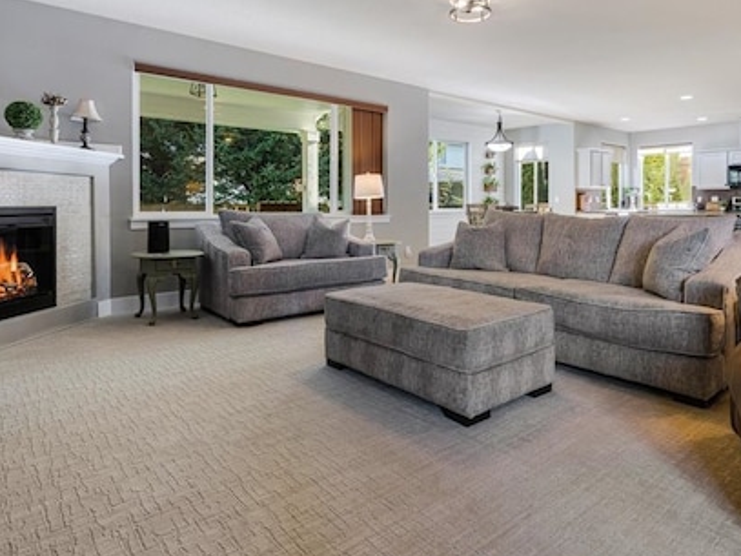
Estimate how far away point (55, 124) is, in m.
4.039
